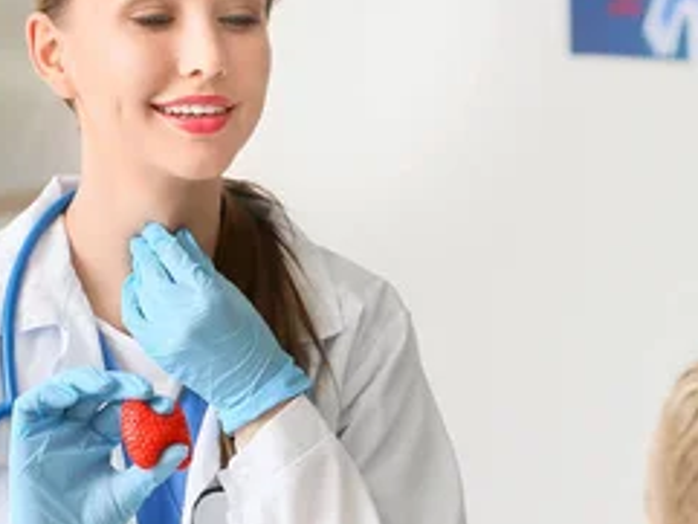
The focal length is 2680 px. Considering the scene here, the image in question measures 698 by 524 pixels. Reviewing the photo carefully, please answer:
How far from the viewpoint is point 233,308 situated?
2.13m

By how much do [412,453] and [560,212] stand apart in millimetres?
1740

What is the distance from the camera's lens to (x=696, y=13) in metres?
3.86

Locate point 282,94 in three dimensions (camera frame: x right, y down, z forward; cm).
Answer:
(-10, -26, 415)

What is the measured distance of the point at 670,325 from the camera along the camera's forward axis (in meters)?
3.92

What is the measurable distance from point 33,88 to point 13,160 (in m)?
0.12

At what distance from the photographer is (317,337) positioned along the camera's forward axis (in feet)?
7.44

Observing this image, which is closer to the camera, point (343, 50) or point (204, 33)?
point (204, 33)

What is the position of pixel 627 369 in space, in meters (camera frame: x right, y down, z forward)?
(0.41, 0.16, 3.95)

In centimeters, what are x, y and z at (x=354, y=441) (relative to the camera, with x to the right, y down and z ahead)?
(0, 15, 227)

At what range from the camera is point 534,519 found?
13.2 feet

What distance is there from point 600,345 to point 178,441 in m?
2.03

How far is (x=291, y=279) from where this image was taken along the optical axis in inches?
90.3

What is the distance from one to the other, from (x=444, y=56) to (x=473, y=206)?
23 centimetres

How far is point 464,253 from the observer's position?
404cm

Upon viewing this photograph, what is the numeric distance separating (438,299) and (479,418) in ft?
0.63

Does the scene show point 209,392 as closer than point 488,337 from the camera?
Yes

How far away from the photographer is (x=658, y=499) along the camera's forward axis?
4.75ft

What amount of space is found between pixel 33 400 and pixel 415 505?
15.6 inches

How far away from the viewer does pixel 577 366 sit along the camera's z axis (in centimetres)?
399
